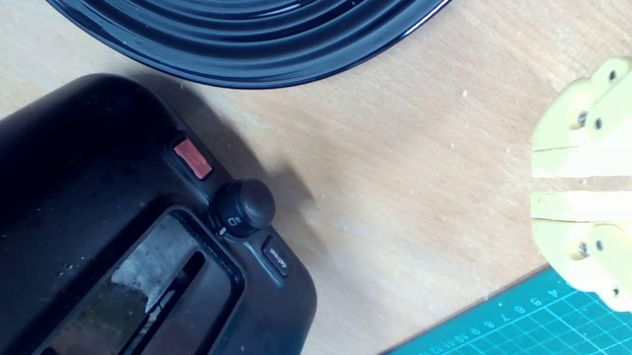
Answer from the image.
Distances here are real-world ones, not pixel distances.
The vector from the spot at column 484, row 32 to the spot at column 395, row 29 has a length of 1.7 in.
The vector from the spot at column 616, row 41 to the spot at column 414, row 58 has a length of 3.5 in.
The vector from the spot at column 375, row 285 to the spot at column 199, row 51 has a length of 8.3 in.
The spot at column 375, row 285 sits deeper in the scene than the spot at column 199, row 51, by 3.4 in.
From where the picture was taken, the spot at column 25, row 54 is about 12.4 in away.
The distance from the camera to the spot at column 616, row 41 comes out to 7.7 in.
